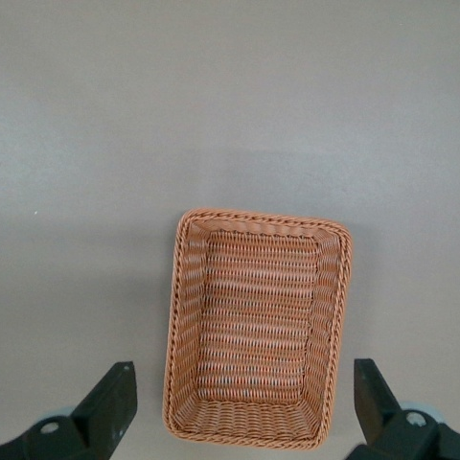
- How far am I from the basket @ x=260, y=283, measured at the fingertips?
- Around 406 millimeters.
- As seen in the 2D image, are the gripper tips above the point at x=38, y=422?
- Yes.
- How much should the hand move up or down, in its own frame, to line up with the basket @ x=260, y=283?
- Down 66 millimeters.
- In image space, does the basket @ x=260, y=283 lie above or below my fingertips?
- Above.
